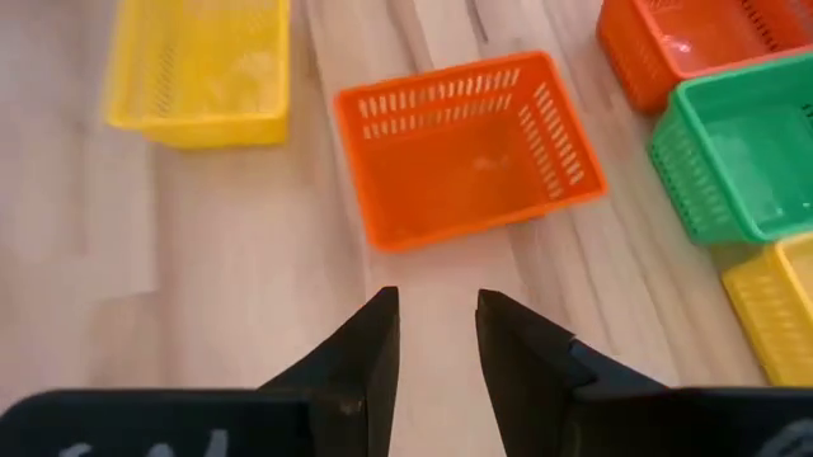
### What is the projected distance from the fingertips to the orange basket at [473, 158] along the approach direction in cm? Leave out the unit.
22.4

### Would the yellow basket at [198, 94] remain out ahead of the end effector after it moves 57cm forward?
nope

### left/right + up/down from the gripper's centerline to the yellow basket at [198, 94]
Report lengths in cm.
17.3 left, 4.3 up

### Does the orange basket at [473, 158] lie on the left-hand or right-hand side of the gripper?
right

